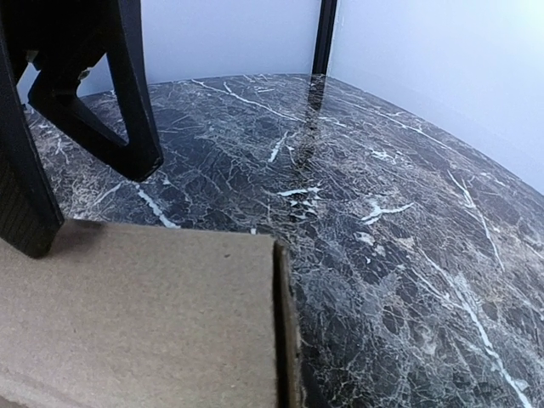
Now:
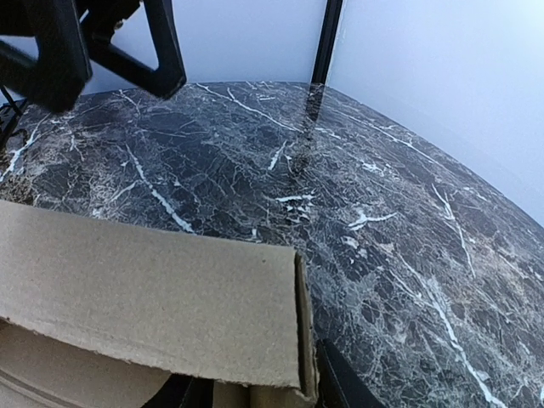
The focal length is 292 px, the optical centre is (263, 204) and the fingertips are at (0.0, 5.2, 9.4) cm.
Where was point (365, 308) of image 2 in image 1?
[386, 316]
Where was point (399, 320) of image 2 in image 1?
[426, 327]
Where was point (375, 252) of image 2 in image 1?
[393, 249]
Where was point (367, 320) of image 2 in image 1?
[390, 331]
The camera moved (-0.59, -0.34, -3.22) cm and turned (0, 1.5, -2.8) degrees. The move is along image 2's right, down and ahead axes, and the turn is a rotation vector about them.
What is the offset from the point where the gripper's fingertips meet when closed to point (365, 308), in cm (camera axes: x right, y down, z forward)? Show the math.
Same point in image 1: (386, 316)
Lens distortion: too large to triangulate
Estimated depth ≈ 18.6 cm
Right of the camera ≈ 7.1 cm
Down from the camera ≈ 7.2 cm
From the fingertips = (right, down, depth) - fingertips = (7.1, 7.2, 18.6) - (0.0, 5.2, 9.4) = (7.1, 2.0, 9.2) cm
Between the fingers? no
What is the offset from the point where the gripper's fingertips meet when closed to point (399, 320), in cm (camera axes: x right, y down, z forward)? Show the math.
Same point in image 1: (426, 327)
Lens distortion: too large to triangulate
Estimated depth ≈ 18.0 cm
Right of the camera ≈ 9.6 cm
Down from the camera ≈ 8.1 cm
From the fingertips = (right, down, depth) - fingertips = (9.6, 8.1, 18.0) - (0.0, 5.2, 9.4) = (9.6, 2.9, 8.6) cm
Between the fingers? no
